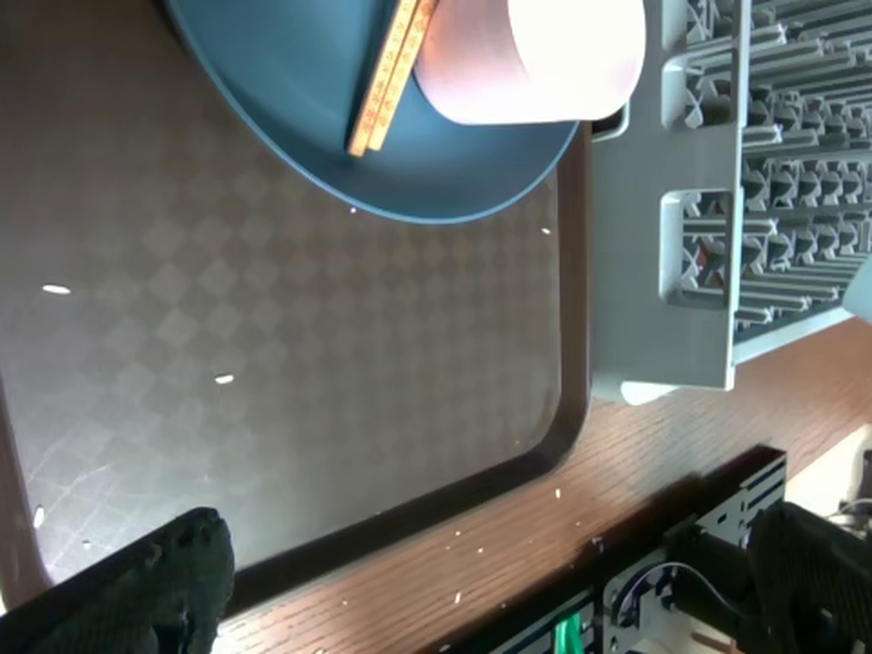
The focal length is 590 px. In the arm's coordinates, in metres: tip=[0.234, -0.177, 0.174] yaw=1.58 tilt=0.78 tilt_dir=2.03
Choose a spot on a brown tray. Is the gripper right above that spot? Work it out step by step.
Brown tray: pixel (393, 329)
Spot straight below the gripper: (177, 360)
Offset right in the picture ≈ 0.098 m
Offset up in the picture ≈ 0.003 m
Picture right, in the arm's axes = (cos(yaw), sin(yaw)) = (cos(1.58), sin(1.58)) = (-0.009, 1.000)
Picture up, in the arm's axes = (-sin(yaw), cos(yaw)) = (-1.000, -0.009)
Move = offset right × picture right + offset up × picture up = 0.098 × (-0.009, 1.000) + 0.003 × (-1.000, -0.009) = (-0.004, 0.098) m
New position = tip + move = (0.234, -0.177) + (-0.004, 0.098) = (0.230, -0.079) m
Distance to move = √((-0.004)² + 0.098²) = 0.098 m
Lined up (within 0.02 m)? 0.098 ≥ 0.02, so no
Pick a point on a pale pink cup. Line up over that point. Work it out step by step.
Pale pink cup: pixel (525, 60)
Spot straight below the gripper: (177, 360)
Offset right in the picture ≈ 0.098 m
Offset up in the picture ≈ 0.111 m
Picture right, in the arm's axes = (cos(yaw), sin(yaw)) = (cos(1.58), sin(1.58)) = (-0.009, 1.000)
Picture up, in the arm's axes = (-sin(yaw), cos(yaw)) = (-1.000, -0.009)
Move = offset right × picture right + offset up × picture up = 0.098 × (-0.009, 1.000) + 0.111 × (-1.000, -0.009) = (-0.112, 0.097) m
New position = tip + move = (0.234, -0.177) + (-0.112, 0.097) = (0.122, -0.080) m
Distance to move = √((-0.112)² + 0.097²) = 0.148 m
Already lined up (within 0.02 m)? 0.148 ≥ 0.02, so no
